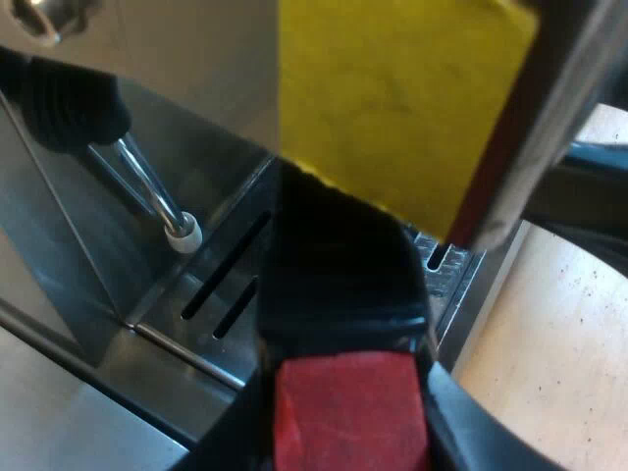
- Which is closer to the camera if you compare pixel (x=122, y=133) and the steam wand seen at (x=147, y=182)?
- Pixel (x=122, y=133)
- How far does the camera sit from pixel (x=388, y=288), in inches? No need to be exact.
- 4 inches
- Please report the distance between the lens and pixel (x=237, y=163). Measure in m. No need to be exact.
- 0.28 meters
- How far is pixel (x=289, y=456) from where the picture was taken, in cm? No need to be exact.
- 8 centimeters
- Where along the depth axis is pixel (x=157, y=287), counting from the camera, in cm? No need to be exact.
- 26 centimeters
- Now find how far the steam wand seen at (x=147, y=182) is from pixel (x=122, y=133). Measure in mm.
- 40 millimeters
